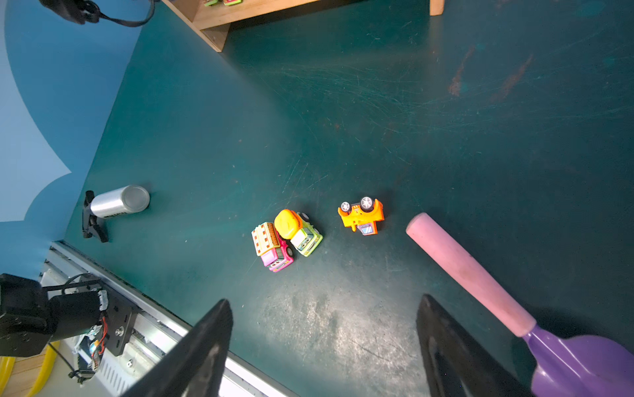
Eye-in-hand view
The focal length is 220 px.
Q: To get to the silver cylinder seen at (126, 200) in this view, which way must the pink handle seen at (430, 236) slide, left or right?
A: Left
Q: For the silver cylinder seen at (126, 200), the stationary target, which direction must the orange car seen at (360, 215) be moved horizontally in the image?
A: Left
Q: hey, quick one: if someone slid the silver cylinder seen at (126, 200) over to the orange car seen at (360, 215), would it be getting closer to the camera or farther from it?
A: Closer
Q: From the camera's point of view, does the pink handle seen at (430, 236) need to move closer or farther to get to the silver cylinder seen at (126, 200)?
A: Farther
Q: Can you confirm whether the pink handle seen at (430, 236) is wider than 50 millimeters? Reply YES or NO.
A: NO
